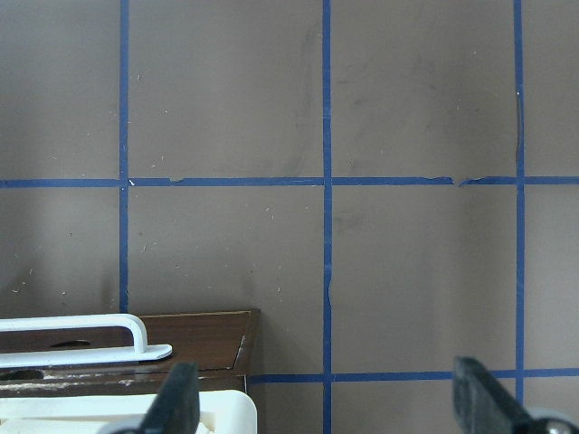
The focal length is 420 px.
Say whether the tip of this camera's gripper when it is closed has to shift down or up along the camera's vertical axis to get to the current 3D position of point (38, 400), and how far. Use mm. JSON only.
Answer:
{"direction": "down", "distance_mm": 65}

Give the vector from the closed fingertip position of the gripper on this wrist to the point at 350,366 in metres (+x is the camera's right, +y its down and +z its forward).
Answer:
(0.060, 0.122, 0.348)

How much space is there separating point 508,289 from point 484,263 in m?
0.045

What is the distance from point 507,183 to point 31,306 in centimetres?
59.0

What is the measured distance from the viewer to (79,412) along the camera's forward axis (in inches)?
10.59

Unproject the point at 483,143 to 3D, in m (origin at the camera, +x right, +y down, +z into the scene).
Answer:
(0.235, -0.091, 0.511)

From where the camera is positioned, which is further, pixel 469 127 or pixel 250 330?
pixel 469 127

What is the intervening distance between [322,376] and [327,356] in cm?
2.5

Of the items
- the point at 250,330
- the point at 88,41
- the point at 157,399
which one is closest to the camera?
the point at 157,399

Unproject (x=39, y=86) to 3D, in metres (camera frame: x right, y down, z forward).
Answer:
(-0.296, -0.156, 0.493)

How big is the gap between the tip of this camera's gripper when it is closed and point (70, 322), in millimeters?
299

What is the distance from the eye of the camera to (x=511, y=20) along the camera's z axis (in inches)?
20.08

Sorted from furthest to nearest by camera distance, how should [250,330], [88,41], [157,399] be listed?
[88,41], [250,330], [157,399]

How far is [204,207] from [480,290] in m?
0.351

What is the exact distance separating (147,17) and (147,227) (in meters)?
0.249

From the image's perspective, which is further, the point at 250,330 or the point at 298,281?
the point at 298,281

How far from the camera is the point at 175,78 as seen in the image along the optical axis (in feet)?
1.634

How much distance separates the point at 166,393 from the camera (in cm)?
12.3

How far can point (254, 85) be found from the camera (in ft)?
1.644

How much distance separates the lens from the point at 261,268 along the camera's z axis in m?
0.504

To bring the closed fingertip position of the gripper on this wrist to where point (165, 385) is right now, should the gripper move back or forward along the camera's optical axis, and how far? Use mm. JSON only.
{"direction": "back", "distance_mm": 30}

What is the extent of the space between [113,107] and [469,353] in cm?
52.2

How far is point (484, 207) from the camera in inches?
20.15

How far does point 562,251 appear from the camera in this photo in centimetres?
51.5

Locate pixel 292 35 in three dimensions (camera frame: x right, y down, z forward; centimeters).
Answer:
(0.2, -21.8, 50.2)

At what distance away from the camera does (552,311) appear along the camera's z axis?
51.6cm

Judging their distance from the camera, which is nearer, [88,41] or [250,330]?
[250,330]
